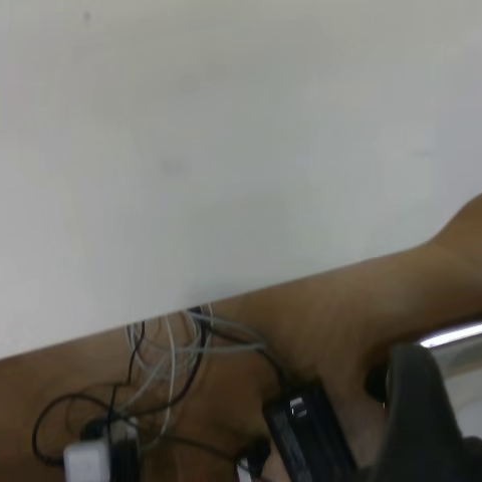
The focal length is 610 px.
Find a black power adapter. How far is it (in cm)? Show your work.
Location: (306, 435)
Endpoints: (279, 452), (340, 426)
Span in pixels = sqrt((340 - 279)^2 + (452 - 426)^2) = 66 px
Actual span ≈ 11.8 cm
Distance from the camera = focal length * actual span / span in pixels = 610 * 11.8 / 66 = 109.1 cm
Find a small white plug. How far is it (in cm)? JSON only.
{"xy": [88, 461], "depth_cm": 102.5}
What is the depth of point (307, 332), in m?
1.139
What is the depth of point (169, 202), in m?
0.429
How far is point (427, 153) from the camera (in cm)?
43.4
